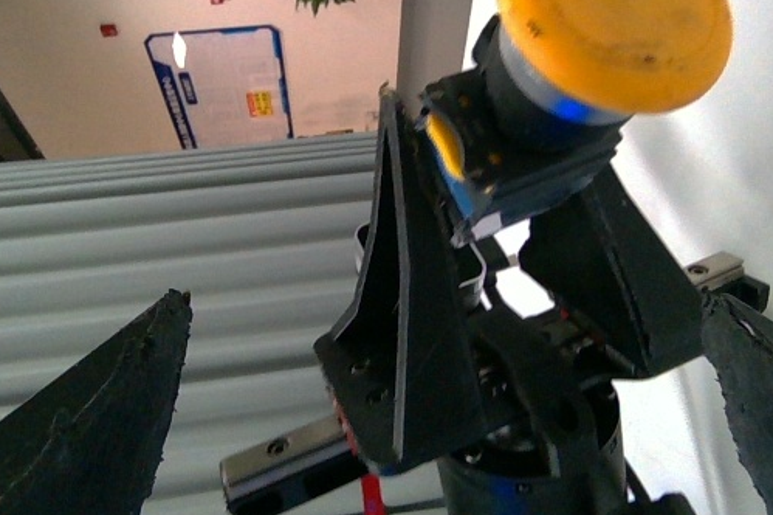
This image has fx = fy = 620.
Query: how far from the yellow button near (615, 10) are the gripper tips right now
Roughly is fine. Say it as you would aloud.
Result: five centimetres
